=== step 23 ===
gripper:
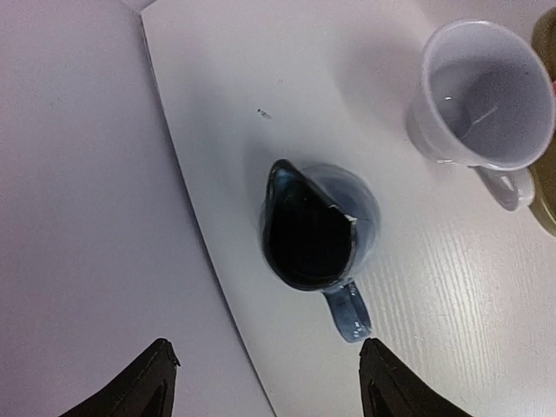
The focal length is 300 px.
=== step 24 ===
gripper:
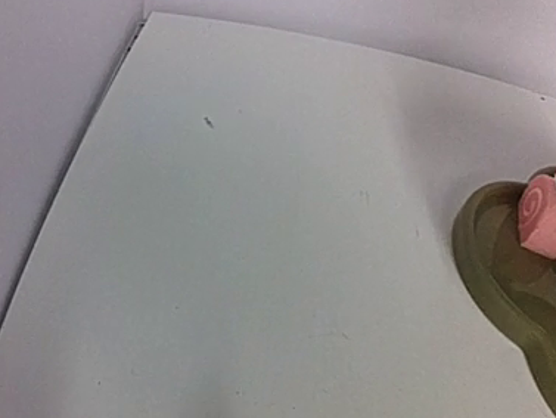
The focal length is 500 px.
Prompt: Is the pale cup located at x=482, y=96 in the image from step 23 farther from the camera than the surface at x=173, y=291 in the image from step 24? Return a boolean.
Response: false

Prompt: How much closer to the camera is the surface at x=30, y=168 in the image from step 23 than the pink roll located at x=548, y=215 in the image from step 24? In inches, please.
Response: 8.4

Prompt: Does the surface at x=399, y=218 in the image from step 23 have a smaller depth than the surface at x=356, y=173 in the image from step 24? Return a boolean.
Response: true

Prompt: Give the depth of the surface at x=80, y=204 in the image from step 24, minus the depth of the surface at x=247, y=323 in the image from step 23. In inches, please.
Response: 2.3

